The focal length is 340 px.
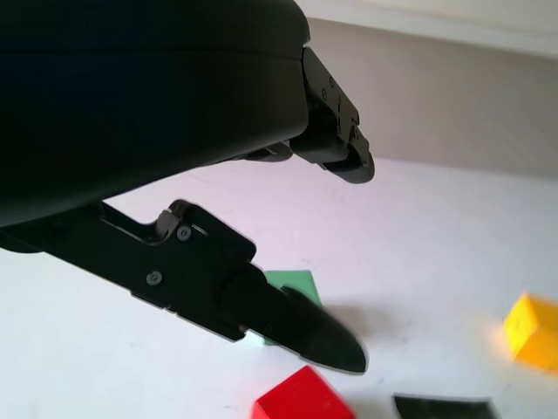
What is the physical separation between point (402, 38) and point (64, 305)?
55.3cm

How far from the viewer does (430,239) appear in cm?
44.7

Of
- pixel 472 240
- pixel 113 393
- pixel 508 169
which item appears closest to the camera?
pixel 113 393

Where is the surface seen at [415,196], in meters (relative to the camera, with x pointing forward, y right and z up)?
(0.525, 0.212, 0.015)

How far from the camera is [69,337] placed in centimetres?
30.4

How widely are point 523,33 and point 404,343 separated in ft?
1.680

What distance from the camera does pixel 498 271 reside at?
1.375 ft

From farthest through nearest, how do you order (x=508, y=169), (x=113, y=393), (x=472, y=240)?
(x=508, y=169), (x=472, y=240), (x=113, y=393)

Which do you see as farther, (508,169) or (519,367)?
(508,169)

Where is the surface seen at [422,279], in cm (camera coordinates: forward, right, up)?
(38.7, 16.4, -8.3)

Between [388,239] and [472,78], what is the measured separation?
1.050ft

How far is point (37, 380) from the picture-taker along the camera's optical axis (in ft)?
0.887

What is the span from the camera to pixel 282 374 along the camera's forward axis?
0.288 m

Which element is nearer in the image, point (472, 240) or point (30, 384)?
point (30, 384)

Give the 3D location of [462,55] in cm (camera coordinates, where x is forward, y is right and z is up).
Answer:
(52.8, 28.7, 23.5)

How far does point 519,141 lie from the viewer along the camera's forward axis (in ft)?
1.994

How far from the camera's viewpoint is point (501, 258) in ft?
1.437

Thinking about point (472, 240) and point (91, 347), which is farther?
point (472, 240)

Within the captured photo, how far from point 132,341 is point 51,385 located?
0.210 ft

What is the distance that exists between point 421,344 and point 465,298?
94 mm

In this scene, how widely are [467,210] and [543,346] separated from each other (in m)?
0.239

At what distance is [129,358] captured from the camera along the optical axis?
28.9cm

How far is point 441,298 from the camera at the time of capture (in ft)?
1.206
